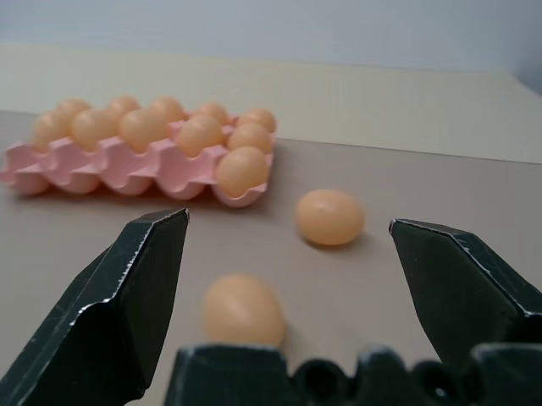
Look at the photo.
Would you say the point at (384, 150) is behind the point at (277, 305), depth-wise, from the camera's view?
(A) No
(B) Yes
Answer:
B
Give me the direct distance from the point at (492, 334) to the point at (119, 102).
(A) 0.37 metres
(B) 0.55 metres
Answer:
A
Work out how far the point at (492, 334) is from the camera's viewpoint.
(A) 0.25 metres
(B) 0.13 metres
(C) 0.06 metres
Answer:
C
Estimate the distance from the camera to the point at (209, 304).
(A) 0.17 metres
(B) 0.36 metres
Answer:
A
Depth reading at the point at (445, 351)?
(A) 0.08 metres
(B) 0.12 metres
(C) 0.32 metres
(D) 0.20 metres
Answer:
A
